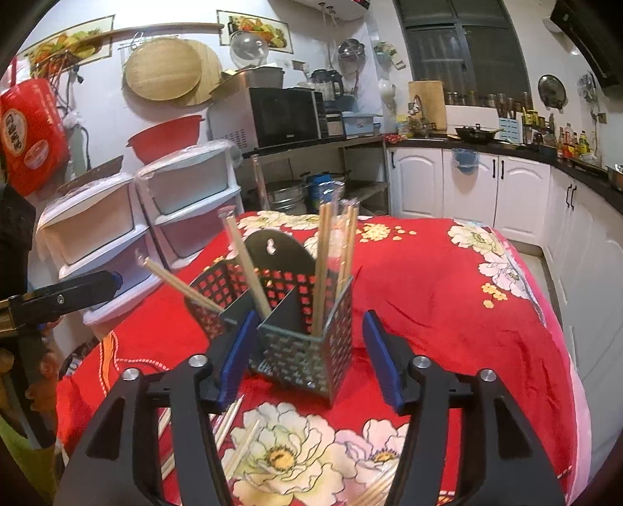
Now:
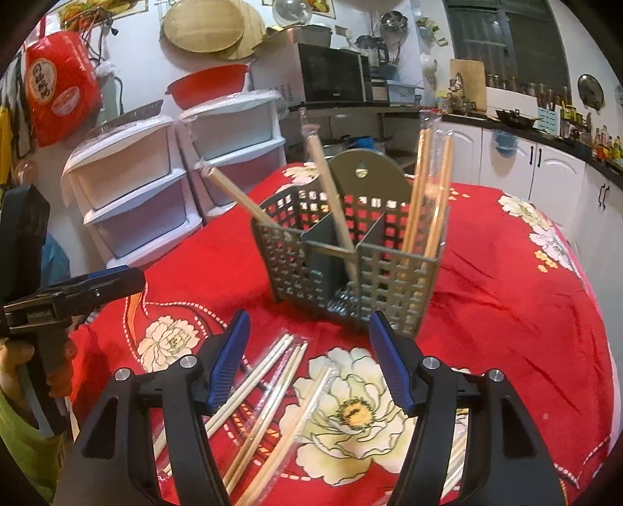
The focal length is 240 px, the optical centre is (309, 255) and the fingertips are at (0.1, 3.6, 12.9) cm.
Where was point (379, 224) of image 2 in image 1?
[288, 298]
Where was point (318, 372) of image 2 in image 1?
[249, 423]
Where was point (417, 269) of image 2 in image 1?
[310, 346]
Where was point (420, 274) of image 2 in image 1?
[314, 350]
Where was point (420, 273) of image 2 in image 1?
[314, 350]
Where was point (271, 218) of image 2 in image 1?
[202, 294]
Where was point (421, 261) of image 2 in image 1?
[311, 340]
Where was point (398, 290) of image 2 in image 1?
[302, 360]
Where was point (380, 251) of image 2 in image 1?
[277, 332]
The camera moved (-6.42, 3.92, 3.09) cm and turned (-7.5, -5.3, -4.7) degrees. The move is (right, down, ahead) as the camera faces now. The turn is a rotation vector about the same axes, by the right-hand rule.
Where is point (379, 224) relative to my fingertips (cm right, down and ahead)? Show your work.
Same point in image 1: (288, 298)
Lens distortion: small
Corrected for the turn = (288, 298) rotated by (7.5, 5.3, 4.7) degrees = (308, 265)
Parallax in x = 308 - 379 = -71 px
Pixels from centre = 308 - 309 = -1 px
Depth = (focal length * move right - pixels from centre * move ahead) / parallax = (240 * (-6.42) - (-1) * 3.09) / (-71) = (-1540.8 - (-3.09)) / (-71) = -1537.71 / (-71) = 21.7 cm
Right of the camera ~ 6.6 cm
Down from the camera ~ -2.9 cm
Offset = (right, down, depth) - fingertips = (6.6, -2.9, 21.7) - (0.1, 3.6, 12.9) = (6.5, -6.5, 8.8) cm
Between the fingers? no
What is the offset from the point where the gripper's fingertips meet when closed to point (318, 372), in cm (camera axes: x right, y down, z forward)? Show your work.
Same point in image 1: (249, 423)
Lens distortion: too large to triangulate
Depth ~ 20.1 cm
Right of the camera ~ 0.8 cm
Down from the camera ~ 10.7 cm
Offset = (right, down, depth) - fingertips = (0.8, 10.7, 20.1) - (0.1, 3.6, 12.9) = (0.7, 7.1, 7.2) cm
Between the fingers? no
